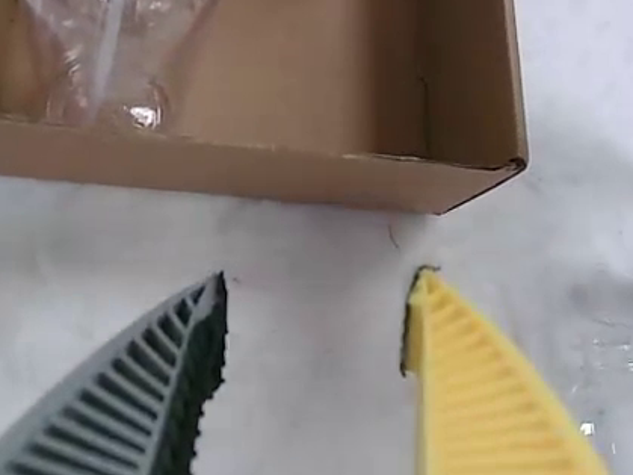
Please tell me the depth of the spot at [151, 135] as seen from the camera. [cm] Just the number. 19.3
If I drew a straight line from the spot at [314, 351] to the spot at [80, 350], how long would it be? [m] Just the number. 0.081
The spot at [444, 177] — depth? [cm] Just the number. 22.9
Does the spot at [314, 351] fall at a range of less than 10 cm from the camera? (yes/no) No.
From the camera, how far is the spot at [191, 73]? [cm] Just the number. 27.2
